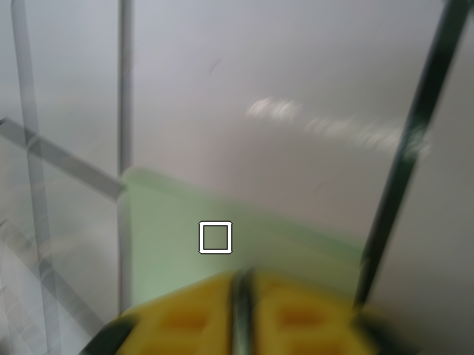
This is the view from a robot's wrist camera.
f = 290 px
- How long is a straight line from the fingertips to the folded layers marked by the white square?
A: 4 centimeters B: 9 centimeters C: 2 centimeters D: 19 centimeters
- C
